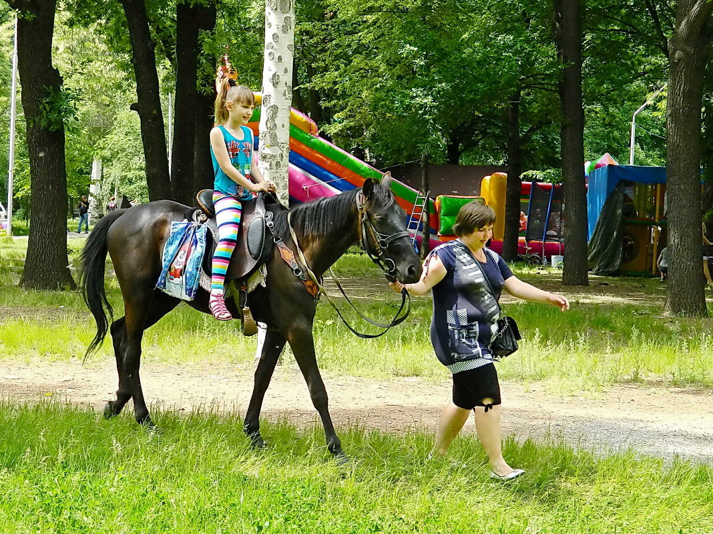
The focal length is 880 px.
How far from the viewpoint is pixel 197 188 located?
22688 millimetres

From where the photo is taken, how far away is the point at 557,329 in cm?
1259

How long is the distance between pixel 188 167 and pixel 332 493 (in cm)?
1487

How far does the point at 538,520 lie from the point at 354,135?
27867 millimetres

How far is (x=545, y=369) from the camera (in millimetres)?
9953

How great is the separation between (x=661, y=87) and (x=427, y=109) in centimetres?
1390

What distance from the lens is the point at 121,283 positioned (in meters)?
6.89

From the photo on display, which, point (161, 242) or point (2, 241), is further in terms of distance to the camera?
point (2, 241)

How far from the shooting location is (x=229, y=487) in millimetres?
4992

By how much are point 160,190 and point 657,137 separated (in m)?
33.0

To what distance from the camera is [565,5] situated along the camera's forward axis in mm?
19672

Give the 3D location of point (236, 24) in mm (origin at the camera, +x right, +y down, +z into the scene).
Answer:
(-3414, -6922, 25016)

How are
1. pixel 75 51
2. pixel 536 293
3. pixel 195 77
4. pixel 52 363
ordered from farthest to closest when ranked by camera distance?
pixel 75 51 > pixel 195 77 > pixel 52 363 > pixel 536 293

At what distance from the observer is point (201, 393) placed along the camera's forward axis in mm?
8570

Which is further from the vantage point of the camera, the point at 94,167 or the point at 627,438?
the point at 94,167

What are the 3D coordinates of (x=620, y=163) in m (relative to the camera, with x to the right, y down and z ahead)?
(14.30, -5.64, 47.56)

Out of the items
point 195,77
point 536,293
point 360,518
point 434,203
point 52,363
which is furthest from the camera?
point 434,203

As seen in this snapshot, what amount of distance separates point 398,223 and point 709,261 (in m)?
19.5

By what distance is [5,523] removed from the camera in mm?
4250

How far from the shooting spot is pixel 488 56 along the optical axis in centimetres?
1962

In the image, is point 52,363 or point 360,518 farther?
point 52,363

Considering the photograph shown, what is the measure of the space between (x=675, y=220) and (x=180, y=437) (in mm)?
10879

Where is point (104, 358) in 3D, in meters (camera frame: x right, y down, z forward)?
(-2.96, 1.08, 10.33)
